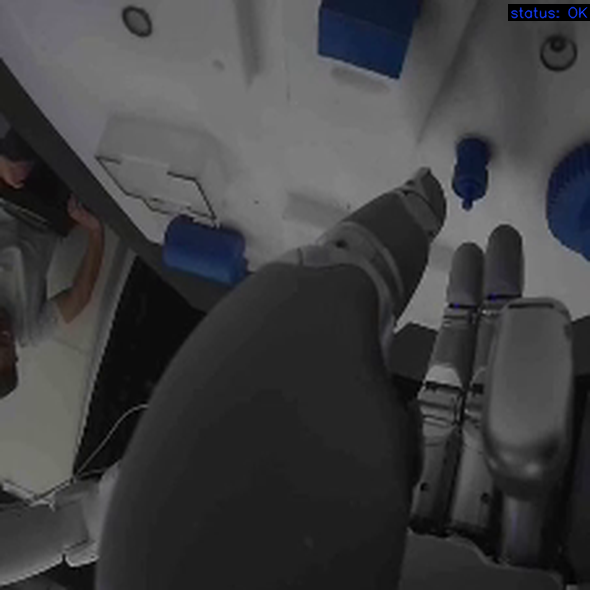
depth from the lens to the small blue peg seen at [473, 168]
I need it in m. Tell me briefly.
0.108 m from the camera.

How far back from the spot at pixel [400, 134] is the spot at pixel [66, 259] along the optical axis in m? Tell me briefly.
1.290 m.

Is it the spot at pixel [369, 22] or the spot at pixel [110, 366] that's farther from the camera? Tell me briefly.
The spot at pixel [110, 366] is more distant.

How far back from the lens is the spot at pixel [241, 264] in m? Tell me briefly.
0.283 m, roughly.

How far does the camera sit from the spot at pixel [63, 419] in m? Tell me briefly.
Somewhere near 1.350 m.

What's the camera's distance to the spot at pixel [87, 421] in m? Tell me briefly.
1.349 m, roughly.

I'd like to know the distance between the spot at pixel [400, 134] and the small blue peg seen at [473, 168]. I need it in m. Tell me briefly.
It's about 0.028 m.

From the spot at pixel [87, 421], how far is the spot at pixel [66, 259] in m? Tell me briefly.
Straight line: 0.543 m.

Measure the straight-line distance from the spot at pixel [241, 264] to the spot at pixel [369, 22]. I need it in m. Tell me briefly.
The distance is about 0.224 m.

